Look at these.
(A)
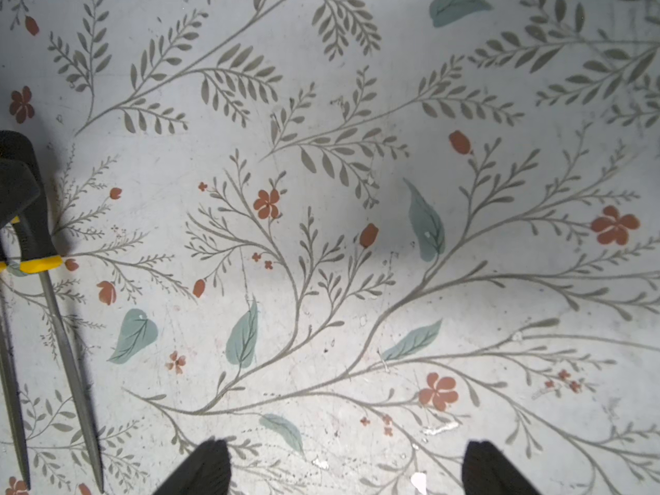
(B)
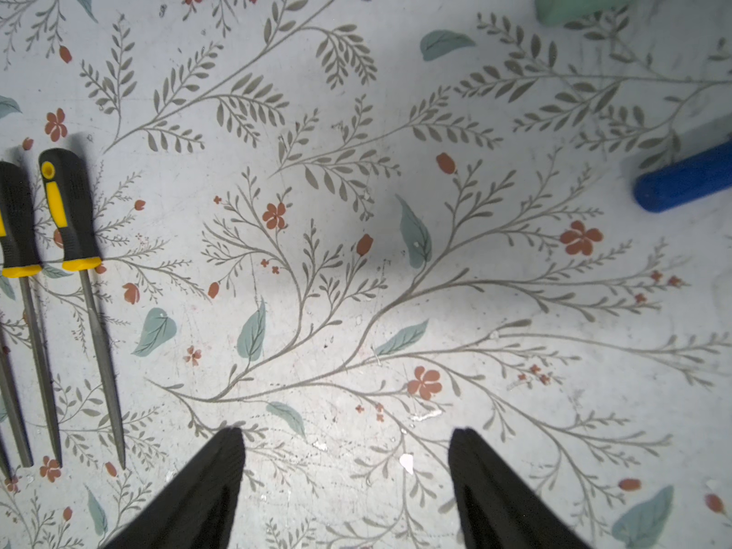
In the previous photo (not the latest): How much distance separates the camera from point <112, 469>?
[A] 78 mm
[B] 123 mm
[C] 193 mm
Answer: [C] 193 mm
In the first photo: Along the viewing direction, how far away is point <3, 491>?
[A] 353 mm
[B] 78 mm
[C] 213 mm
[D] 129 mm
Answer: [C] 213 mm
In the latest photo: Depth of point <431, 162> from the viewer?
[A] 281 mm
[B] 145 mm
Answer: [B] 145 mm
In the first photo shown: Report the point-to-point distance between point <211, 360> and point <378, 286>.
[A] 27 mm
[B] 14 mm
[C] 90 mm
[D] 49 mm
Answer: [C] 90 mm
